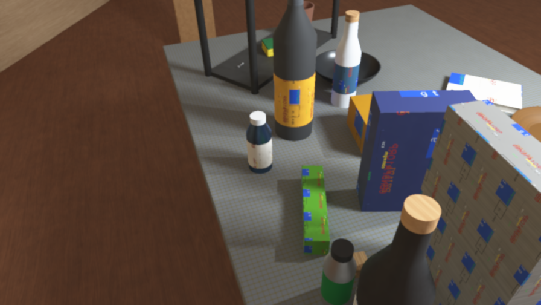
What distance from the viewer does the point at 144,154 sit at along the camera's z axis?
182.1 centimetres

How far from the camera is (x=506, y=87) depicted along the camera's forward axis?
99.9 cm

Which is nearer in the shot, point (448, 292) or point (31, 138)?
point (448, 292)

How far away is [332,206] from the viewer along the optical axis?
2.392 feet

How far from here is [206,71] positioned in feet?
3.637

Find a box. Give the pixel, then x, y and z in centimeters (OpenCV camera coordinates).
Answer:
(314, 211), at (7.7, 10.2, 67.1)

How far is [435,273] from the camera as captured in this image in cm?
53.2

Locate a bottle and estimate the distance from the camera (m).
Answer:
[259,144], 0.750 m

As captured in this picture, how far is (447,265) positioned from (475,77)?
722 millimetres

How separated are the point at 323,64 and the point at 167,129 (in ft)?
3.599

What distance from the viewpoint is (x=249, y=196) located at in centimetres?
75.2

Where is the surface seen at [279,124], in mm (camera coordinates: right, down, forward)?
(20, -62, 871)

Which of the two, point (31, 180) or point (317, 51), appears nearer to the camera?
point (317, 51)

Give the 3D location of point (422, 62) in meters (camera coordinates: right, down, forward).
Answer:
(0.456, -0.270, 1.153)

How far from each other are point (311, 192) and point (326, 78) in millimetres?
423

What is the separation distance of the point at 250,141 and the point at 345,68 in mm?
318

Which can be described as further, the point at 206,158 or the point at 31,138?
the point at 31,138

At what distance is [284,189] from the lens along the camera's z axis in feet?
2.510

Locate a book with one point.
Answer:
(489,91)

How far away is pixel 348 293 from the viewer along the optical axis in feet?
1.804
